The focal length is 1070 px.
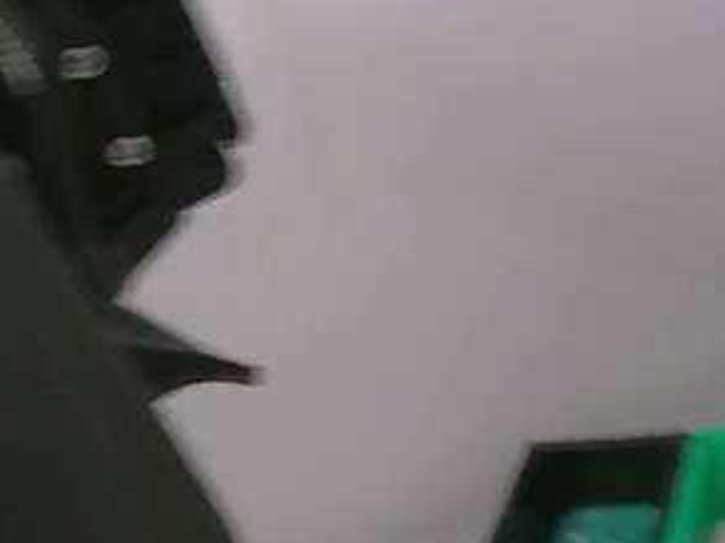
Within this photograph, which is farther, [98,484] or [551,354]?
[551,354]

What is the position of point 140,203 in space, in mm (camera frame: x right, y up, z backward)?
(-46, 14, -234)

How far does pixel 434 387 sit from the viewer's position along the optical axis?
805 mm

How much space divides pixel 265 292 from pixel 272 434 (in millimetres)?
111

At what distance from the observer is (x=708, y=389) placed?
86.1 centimetres

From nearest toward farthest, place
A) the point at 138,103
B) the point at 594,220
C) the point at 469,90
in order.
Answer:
the point at 138,103 < the point at 469,90 < the point at 594,220

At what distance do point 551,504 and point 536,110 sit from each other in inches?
10.93

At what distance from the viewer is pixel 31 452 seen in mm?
123

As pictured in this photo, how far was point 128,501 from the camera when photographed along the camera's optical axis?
144 millimetres

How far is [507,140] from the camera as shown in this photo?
2.489ft

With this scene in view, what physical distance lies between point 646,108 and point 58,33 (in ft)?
2.02

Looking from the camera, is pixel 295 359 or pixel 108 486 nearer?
pixel 108 486

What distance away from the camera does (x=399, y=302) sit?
77.8 centimetres

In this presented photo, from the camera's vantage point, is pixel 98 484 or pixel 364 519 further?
pixel 364 519

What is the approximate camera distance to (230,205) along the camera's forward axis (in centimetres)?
73.0

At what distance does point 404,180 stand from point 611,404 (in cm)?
25.7

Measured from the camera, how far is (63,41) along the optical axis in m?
0.22

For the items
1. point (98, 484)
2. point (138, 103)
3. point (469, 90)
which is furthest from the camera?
point (469, 90)

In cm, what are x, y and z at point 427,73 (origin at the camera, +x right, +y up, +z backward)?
(4.5, 13.0, -73.2)

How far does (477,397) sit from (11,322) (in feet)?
2.31

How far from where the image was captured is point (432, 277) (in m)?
0.78

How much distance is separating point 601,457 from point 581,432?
11.5cm

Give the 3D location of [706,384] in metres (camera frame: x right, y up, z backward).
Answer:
(0.284, -0.093, -0.859)
